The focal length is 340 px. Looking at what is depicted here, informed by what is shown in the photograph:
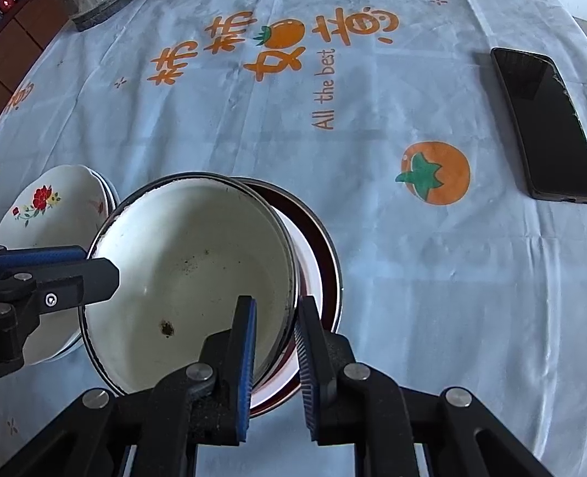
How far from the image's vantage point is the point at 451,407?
66mm

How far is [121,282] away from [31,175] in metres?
0.310

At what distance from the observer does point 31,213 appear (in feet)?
0.835

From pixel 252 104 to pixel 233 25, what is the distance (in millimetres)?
151

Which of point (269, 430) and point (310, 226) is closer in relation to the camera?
point (310, 226)

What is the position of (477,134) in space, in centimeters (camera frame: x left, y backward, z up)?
(-14.6, -22.8, 7.9)

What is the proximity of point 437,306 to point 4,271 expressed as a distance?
22.9 centimetres

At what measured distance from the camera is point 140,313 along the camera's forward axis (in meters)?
0.164

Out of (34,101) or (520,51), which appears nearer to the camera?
(520,51)

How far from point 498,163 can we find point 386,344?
156 millimetres

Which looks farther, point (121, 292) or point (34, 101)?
point (34, 101)

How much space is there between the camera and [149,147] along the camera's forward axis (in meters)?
0.289

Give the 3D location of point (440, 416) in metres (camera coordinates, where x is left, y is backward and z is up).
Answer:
(-0.036, -0.067, -0.043)

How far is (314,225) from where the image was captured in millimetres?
156

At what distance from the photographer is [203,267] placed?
17.4 cm

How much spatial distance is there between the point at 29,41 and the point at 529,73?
2556mm

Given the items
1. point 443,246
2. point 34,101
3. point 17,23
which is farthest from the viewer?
point 17,23

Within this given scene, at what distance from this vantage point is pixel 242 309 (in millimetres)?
111

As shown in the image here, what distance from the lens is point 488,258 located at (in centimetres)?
19.5

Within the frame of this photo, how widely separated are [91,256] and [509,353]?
24.6cm

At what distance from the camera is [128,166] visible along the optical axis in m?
0.287

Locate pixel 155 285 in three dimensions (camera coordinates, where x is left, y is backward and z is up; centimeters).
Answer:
(7.5, -17.2, -2.6)

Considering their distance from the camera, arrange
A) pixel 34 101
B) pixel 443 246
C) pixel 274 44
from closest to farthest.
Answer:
pixel 443 246
pixel 274 44
pixel 34 101
